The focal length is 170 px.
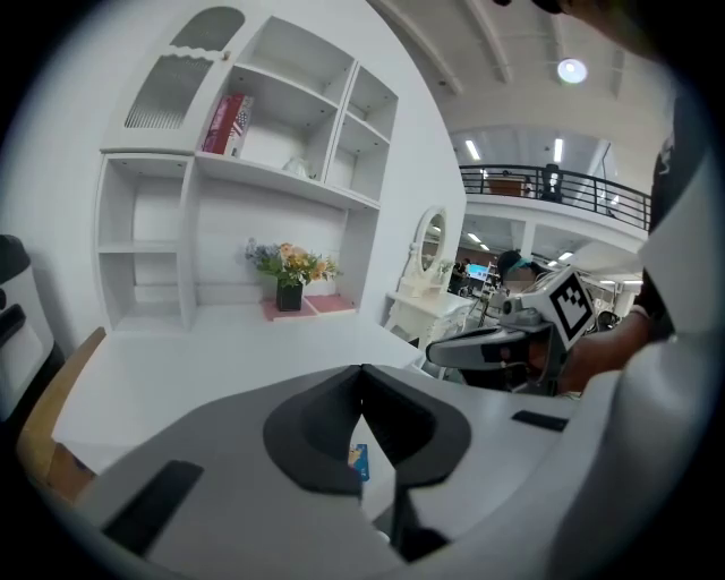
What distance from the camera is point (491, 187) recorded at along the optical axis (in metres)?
3.158

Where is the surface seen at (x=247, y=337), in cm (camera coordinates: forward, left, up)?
(46.4, 35.1, -15.8)

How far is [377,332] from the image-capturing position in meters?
0.690

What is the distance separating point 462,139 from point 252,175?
513.6 centimetres

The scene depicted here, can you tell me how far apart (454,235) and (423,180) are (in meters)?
0.992

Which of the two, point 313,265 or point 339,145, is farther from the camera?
point 339,145

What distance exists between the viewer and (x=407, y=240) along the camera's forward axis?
133.6 centimetres

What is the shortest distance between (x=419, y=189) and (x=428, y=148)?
1.377 feet

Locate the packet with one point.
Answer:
(358, 458)

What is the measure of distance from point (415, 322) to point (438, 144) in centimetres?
167.1

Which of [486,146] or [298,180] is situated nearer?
[298,180]

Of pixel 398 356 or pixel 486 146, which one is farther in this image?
pixel 486 146

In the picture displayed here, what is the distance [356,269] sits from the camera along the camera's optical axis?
85.2 centimetres

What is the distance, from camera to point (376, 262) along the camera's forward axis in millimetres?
1171

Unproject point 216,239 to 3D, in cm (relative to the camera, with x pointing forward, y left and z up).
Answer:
(54.6, 56.7, 18.5)

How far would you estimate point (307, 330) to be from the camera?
1.950ft

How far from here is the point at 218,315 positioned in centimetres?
52.2

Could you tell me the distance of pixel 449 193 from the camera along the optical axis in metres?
1.609
